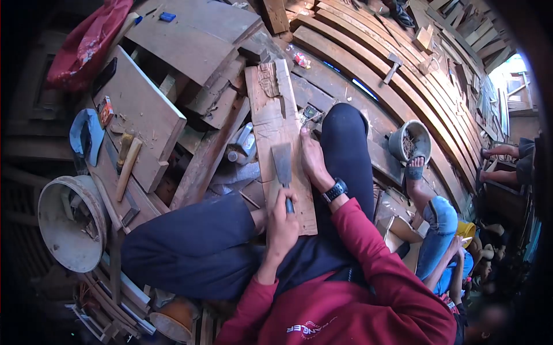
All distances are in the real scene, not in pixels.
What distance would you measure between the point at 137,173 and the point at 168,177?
0.739m

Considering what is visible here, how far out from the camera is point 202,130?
0.546m

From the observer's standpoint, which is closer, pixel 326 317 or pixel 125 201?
pixel 326 317

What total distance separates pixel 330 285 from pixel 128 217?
572 mm

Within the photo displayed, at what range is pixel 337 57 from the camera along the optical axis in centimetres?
81.7

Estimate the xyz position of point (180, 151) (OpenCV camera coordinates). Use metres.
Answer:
(-0.601, -0.160, 1.015)

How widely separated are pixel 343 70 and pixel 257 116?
834mm

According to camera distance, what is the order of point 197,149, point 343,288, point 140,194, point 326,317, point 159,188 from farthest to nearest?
point 159,188 > point 197,149 > point 140,194 > point 343,288 > point 326,317

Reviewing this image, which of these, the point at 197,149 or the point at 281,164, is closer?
the point at 281,164

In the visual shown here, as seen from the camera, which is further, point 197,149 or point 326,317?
point 197,149

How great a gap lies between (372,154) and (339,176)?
0.652 m

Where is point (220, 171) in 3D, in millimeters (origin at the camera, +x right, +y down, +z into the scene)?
(-320, -28, 1020)

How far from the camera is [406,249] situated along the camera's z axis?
1.823 ft

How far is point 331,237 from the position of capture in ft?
1.372

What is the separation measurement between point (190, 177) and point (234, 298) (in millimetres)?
420

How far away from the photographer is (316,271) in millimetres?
387

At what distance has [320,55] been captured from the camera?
0.876 m

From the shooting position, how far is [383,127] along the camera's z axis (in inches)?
37.33

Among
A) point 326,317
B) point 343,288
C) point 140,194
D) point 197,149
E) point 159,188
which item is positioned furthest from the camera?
point 159,188

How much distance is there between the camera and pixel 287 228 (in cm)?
32.9

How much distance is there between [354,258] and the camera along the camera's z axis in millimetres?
389

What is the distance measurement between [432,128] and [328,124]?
1.070 m

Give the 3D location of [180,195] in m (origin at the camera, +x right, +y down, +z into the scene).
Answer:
(-0.345, 0.070, 0.586)
